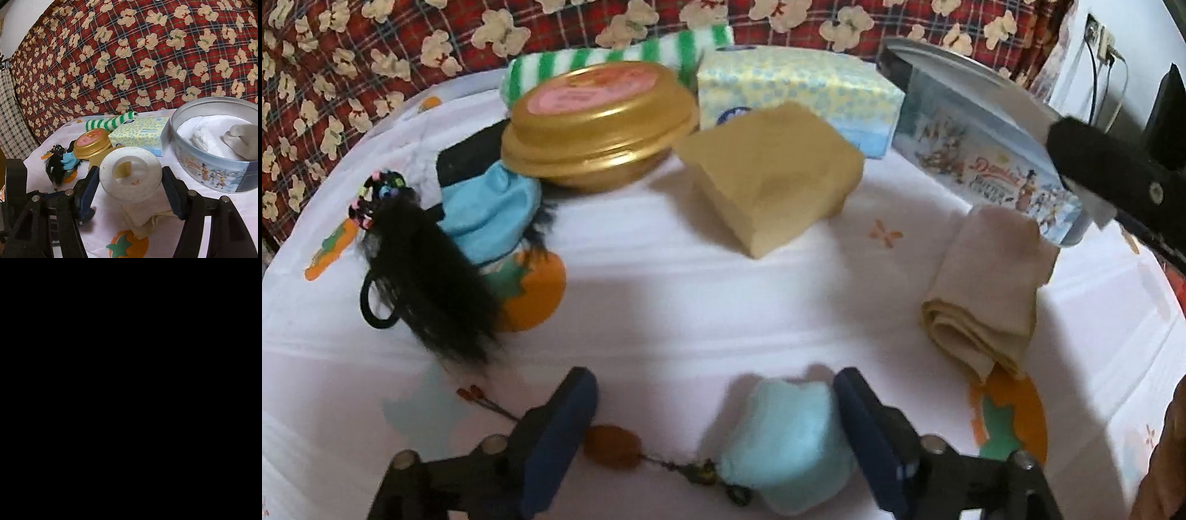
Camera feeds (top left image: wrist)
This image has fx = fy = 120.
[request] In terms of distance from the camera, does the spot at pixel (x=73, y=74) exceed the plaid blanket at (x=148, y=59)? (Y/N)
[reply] Y
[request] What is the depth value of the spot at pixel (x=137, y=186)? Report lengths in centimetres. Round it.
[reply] 10
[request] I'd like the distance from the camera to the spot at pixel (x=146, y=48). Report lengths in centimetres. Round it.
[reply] 34
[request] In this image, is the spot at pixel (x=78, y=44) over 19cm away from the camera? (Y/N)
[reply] Y
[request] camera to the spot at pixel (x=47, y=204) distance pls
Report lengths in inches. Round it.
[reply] 2
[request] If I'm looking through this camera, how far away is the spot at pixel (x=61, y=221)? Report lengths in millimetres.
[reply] 44
